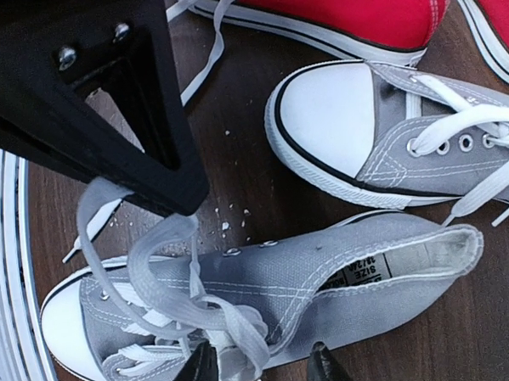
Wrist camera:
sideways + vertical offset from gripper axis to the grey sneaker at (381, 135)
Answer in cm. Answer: 5.8 centimeters right, then 6.5 centimeters up
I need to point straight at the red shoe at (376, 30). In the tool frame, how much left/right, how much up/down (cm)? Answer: 7.2 centimeters right, then 12.6 centimeters up
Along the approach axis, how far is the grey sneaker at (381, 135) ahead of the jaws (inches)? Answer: approximately 2.6 inches
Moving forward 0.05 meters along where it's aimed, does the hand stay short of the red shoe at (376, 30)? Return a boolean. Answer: true
